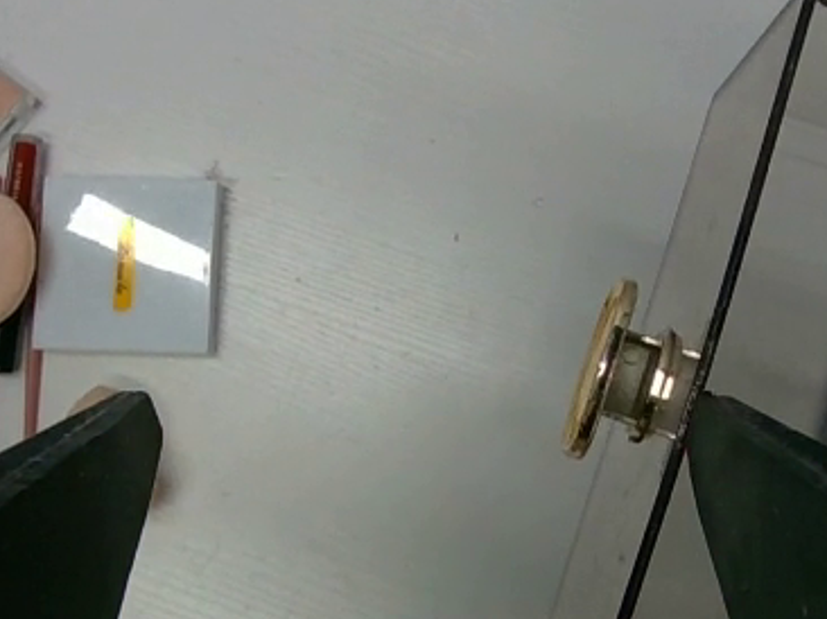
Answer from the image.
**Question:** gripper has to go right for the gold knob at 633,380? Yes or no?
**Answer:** yes

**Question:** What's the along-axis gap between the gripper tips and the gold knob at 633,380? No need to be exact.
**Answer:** approximately 20 mm

